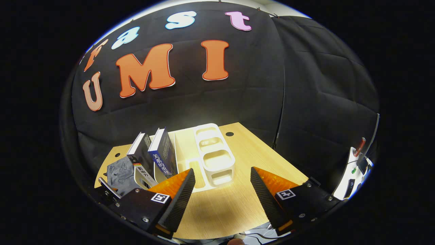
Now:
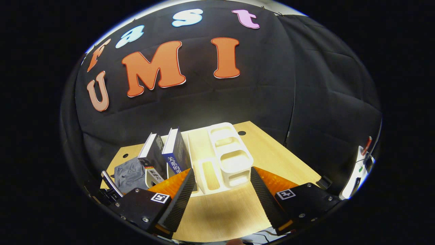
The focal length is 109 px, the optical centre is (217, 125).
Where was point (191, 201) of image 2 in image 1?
hidden
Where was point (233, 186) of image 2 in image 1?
[217, 185]
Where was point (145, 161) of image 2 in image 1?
[133, 157]
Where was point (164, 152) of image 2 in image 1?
[150, 149]
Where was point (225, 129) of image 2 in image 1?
[210, 129]
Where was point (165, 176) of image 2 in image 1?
[152, 173]
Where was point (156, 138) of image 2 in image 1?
[144, 137]
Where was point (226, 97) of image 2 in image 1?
[214, 98]
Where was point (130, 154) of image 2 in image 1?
[122, 153]
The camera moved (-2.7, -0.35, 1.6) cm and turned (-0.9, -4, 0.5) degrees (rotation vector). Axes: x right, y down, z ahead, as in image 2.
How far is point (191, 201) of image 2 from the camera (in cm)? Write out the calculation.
In image 1: hidden, so can't triangulate
Estimated depth ≈ 27.1 cm
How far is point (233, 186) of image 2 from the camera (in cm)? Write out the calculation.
In image 1: (217, 185)
Lens distortion: too large to triangulate
Estimated depth ≈ 29.1 cm
